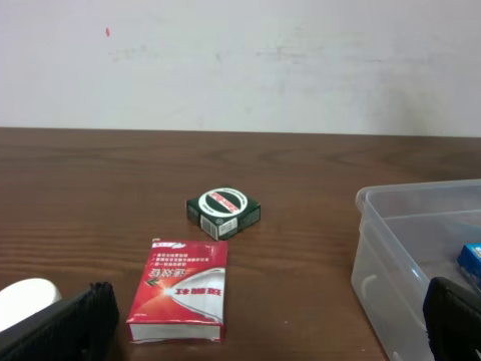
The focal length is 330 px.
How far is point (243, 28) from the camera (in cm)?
52.8
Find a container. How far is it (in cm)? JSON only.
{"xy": [424, 219], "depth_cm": 31.2}
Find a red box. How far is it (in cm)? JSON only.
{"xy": [178, 301], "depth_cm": 25.4}
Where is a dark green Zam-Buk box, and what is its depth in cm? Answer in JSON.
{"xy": [223, 211], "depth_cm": 36.3}
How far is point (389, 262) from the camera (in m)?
0.229
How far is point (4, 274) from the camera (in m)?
0.304
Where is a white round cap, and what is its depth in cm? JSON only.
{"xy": [32, 294], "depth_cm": 16.5}
